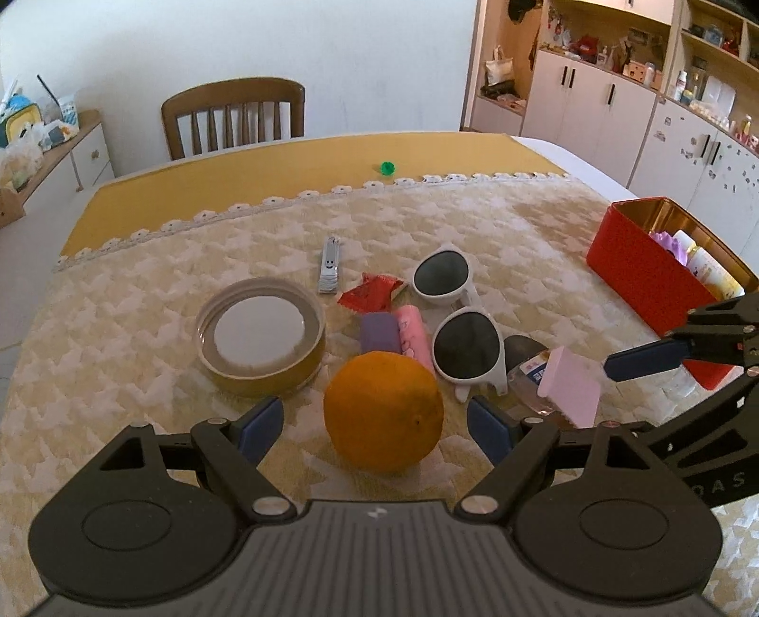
Query: Quick check: width of the round orange fruit?
Result: 1.9 in
Query: Of the two, the cream patterned cloth and the round orange fruit, which is closest to the camera?
Result: the round orange fruit
